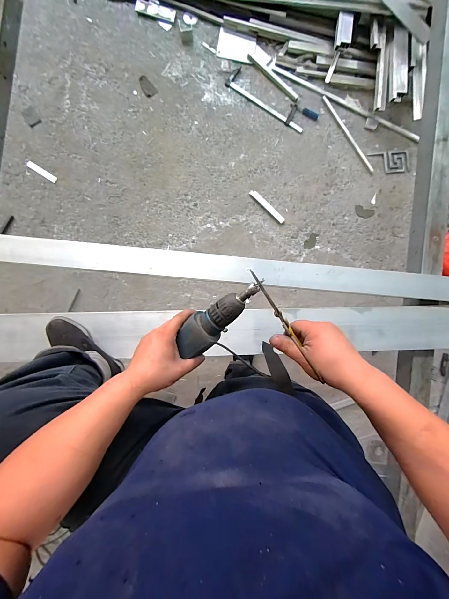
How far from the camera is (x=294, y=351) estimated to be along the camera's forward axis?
1.170 feet

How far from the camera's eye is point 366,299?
4.402 ft

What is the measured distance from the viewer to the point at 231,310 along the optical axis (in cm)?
37.9

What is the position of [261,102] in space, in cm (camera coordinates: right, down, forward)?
(20.5, -108.3, 140.6)

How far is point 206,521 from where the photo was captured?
0.206m

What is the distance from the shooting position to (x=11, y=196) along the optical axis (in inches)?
49.69

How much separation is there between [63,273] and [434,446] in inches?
56.30

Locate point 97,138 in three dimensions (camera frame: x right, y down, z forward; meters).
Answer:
(-0.649, -0.824, 1.307)

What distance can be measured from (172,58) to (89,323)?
1.504 meters

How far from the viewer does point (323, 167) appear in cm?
139.4

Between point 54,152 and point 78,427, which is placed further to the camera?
point 54,152

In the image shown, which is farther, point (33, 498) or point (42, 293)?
point (42, 293)

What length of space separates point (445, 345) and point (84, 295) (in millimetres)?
1521

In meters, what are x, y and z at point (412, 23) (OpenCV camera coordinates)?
(0.980, -1.435, 1.328)

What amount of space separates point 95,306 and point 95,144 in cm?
83.2

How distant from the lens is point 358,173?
1413mm

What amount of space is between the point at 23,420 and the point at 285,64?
193.7 cm

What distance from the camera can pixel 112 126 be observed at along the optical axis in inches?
51.62

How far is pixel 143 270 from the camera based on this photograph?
0.793m

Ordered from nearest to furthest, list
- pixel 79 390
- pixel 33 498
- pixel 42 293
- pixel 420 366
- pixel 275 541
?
pixel 275 541
pixel 33 498
pixel 79 390
pixel 420 366
pixel 42 293

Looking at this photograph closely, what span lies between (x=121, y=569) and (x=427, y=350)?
108.2 cm

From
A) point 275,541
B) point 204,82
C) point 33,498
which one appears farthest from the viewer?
point 204,82

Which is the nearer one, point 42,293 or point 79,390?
point 79,390
